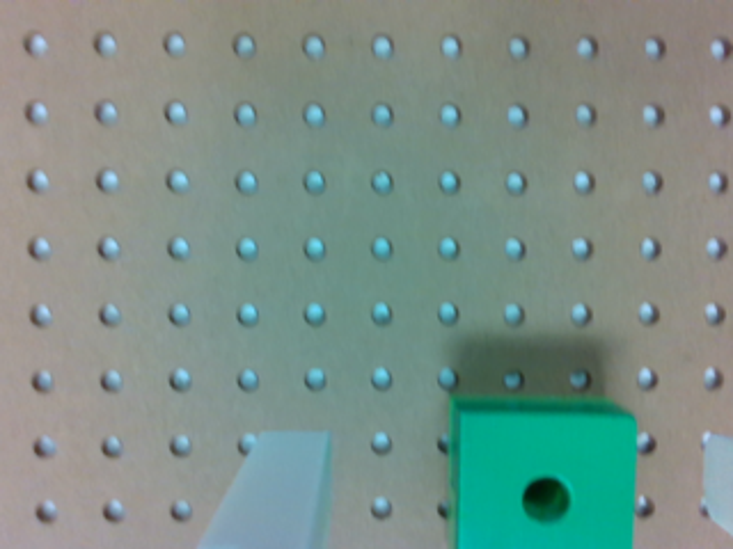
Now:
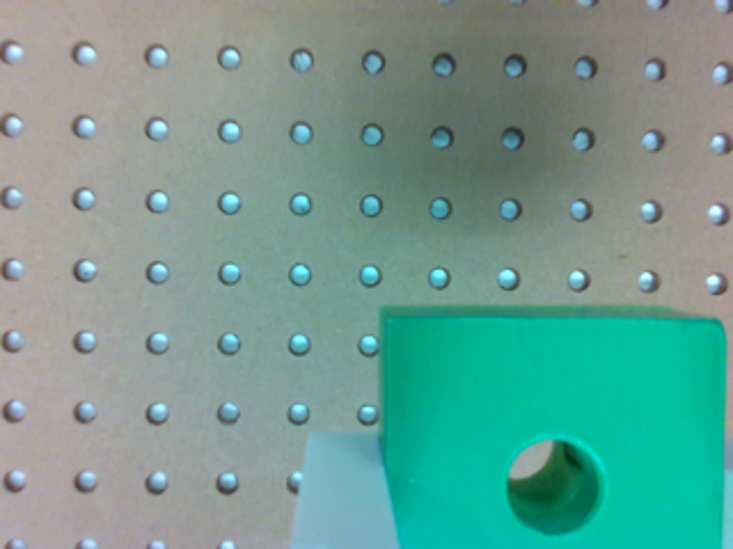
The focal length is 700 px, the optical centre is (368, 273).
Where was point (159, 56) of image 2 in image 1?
[249, 181]
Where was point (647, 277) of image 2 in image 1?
[706, 377]
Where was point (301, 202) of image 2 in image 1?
[381, 312]
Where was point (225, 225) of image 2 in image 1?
[312, 335]
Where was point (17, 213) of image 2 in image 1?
[121, 330]
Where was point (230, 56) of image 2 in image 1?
[316, 181]
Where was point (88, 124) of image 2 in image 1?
[185, 246]
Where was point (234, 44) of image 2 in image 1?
[320, 170]
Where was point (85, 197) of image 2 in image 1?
[184, 313]
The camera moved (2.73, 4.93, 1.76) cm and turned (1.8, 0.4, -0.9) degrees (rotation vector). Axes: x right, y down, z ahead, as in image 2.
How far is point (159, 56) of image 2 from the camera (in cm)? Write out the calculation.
Match in image 1: (249, 181)
Lens distortion: small
Without the rotation = (249, 181) rotated by (-1.8, -0.4, 0.9) degrees = (246, 201)
Shift in y = 201 - 56 = 145 px
Pixels from centre = 201 - 273 = -72 px
Depth = (focal length · move down - pixels from centre · move ahead) / shift = (700 · 4.93 - (-72) · 1.76) / 145 = (3451 - (-126.72)) / 145 = 3577.72 / 145 = 24.7 cm
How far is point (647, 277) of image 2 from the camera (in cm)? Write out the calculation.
Match in image 1: (706, 377)
Lens distortion: small
Without the rotation = (706, 377) rotated by (-1.8, -0.4, 0.9) degrees = (700, 404)
Shift in y = 404 - 277 = 127 px
Pixels from centre = 404 - 273 = 131 px
Depth = (focal length · move down - pixels from centre · move ahead) / shift = (700 · 4.93 - 131 · 1.76) / 127 = (3451 - 230.56) / 127 = 3220.44 / 127 = 25.4 cm
